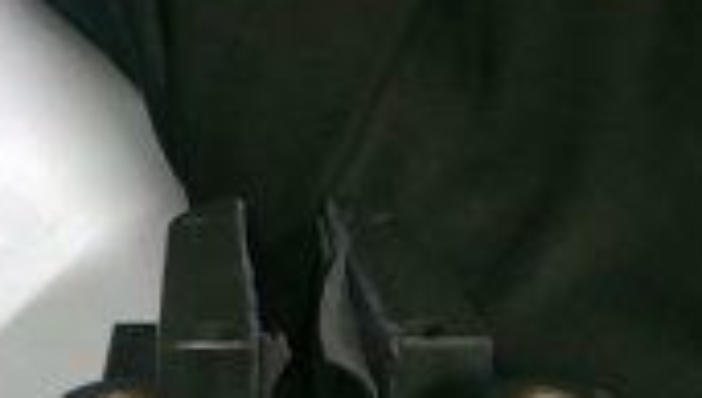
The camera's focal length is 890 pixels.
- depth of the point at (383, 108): 137 millimetres
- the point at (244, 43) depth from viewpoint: 126 millimetres
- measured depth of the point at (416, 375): 79 millimetres
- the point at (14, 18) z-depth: 118 millimetres
